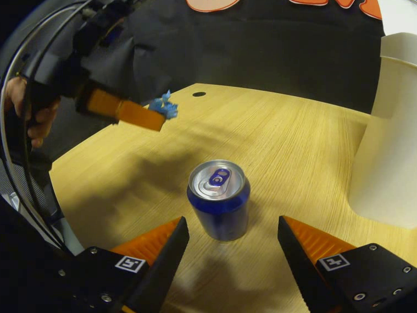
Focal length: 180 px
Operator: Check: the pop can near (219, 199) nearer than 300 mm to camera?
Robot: Yes.
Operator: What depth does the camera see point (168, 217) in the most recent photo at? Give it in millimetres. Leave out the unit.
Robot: 242
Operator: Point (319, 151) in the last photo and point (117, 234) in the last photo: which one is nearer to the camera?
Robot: point (117, 234) in the last photo
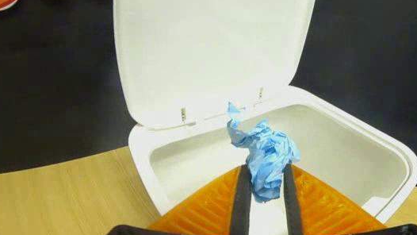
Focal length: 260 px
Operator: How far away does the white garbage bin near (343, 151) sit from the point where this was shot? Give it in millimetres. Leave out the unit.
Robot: 255
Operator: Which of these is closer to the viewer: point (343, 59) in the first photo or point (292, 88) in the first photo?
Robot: point (343, 59) in the first photo
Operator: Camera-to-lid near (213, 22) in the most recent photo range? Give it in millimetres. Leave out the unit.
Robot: 189
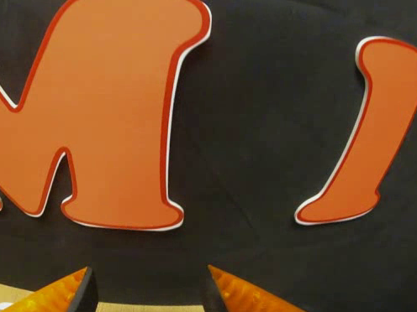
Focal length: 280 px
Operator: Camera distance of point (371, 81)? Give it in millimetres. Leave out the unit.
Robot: 222
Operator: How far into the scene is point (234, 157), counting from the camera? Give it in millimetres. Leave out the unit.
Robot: 252
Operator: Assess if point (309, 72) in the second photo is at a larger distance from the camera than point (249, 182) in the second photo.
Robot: Yes.
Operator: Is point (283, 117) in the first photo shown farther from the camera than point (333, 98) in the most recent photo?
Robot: Yes.
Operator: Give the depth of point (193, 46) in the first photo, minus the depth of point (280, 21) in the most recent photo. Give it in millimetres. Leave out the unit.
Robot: 378
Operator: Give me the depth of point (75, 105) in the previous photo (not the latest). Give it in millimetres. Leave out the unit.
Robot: 390
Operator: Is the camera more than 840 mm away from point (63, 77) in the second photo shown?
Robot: No.
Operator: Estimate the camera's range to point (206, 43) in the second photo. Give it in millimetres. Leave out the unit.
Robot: 200
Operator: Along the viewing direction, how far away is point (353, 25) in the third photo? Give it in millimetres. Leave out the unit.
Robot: 191
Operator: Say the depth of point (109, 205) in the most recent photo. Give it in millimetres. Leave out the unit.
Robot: 259
